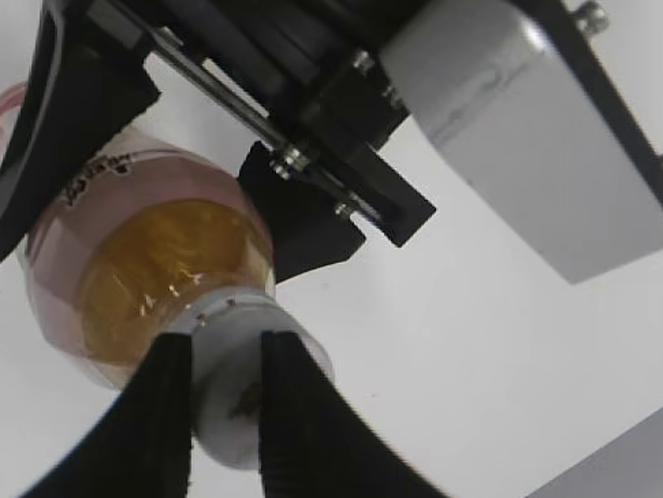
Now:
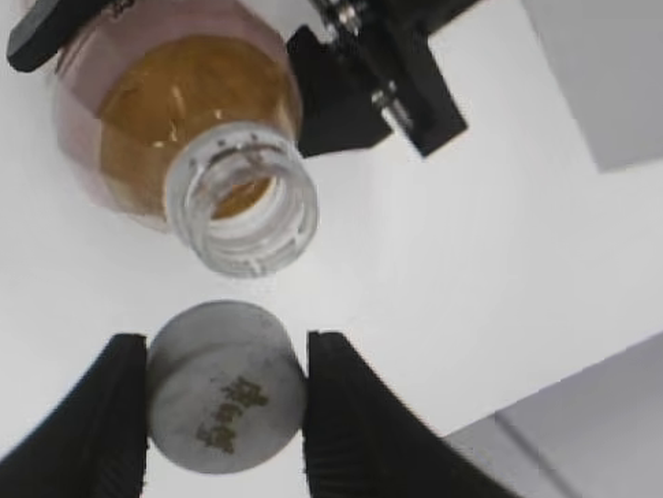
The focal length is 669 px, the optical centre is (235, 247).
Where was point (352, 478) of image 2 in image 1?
on the gripper
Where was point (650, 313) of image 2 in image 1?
out of view
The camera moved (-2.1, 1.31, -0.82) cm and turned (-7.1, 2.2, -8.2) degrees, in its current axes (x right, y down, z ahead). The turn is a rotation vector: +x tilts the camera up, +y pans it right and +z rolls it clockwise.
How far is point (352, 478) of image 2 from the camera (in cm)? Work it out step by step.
In image 1: it moves with the camera, so can't triangulate
Estimated depth ~ 8.5 cm
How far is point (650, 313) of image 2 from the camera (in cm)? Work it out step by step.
In image 1: out of view, so can't triangulate
Estimated depth ~ 59.5 cm
